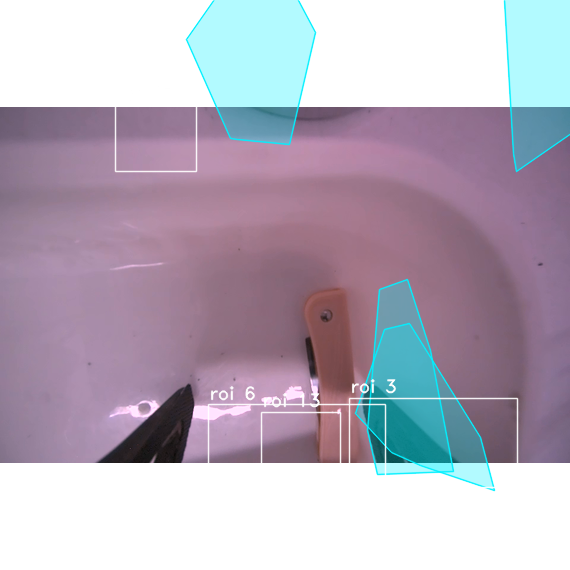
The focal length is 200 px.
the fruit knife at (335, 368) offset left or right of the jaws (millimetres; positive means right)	27
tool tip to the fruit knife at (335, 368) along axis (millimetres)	8
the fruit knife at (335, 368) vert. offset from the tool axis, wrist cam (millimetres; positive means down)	-10
